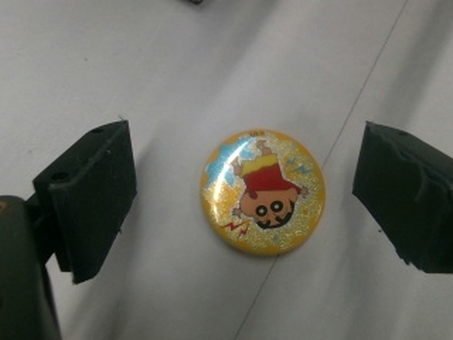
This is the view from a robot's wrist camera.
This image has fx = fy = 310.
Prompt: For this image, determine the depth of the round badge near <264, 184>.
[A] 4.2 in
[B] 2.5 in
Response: A

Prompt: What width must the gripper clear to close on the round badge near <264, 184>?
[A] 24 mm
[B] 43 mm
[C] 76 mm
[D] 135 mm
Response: B

